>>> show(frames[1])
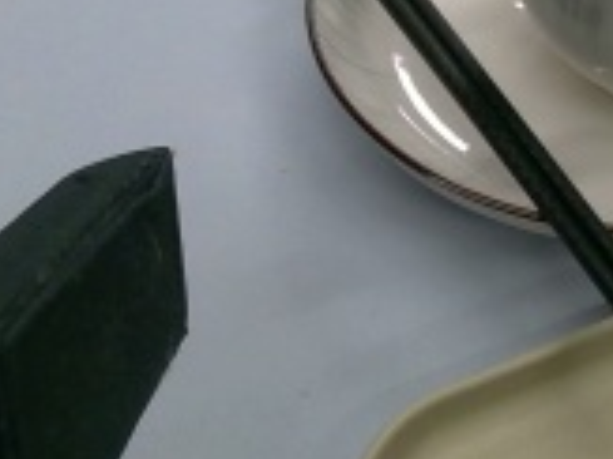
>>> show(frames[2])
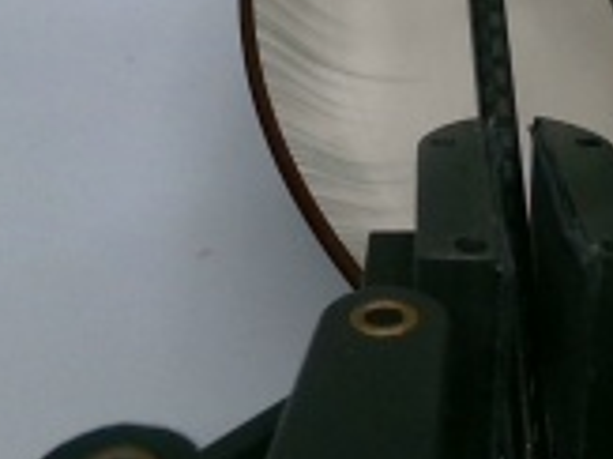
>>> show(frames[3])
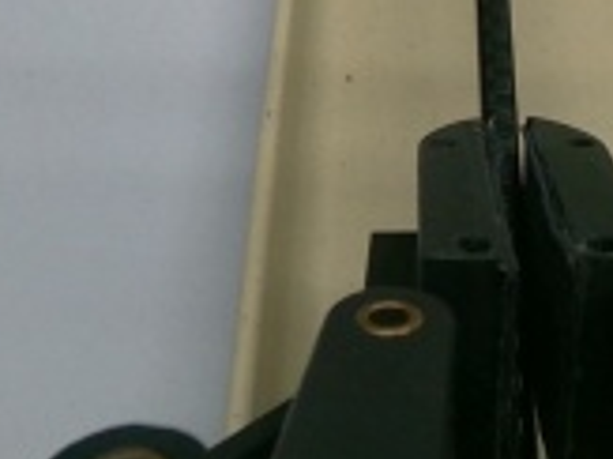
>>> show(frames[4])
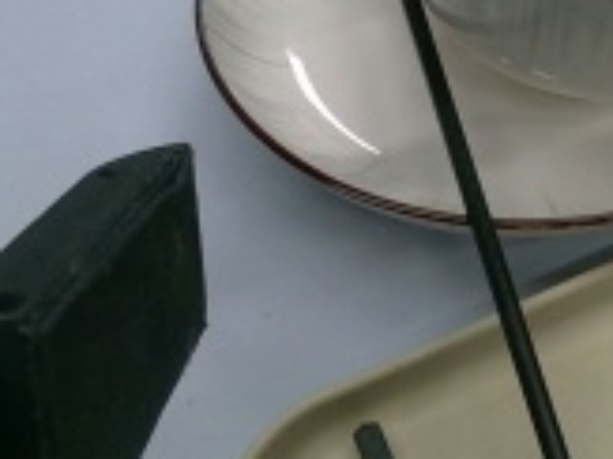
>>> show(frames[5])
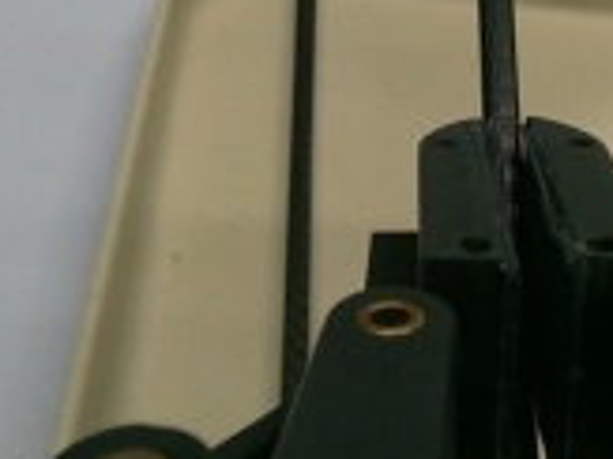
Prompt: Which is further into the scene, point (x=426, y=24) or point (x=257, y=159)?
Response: point (x=426, y=24)

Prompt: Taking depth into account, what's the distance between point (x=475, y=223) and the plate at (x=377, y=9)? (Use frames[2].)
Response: 77 millimetres

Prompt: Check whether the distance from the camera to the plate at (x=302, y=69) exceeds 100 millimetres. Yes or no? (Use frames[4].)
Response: yes

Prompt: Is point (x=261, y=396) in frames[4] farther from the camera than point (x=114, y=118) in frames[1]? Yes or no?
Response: no

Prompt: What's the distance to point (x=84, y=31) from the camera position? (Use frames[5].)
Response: 228 millimetres

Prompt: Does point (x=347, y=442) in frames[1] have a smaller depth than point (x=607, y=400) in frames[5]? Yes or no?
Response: no

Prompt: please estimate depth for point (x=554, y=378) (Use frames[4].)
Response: 188 millimetres

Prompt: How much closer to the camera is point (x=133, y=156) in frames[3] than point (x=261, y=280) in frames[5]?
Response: 31 millimetres

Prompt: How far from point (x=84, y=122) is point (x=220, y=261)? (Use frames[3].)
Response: 38 millimetres

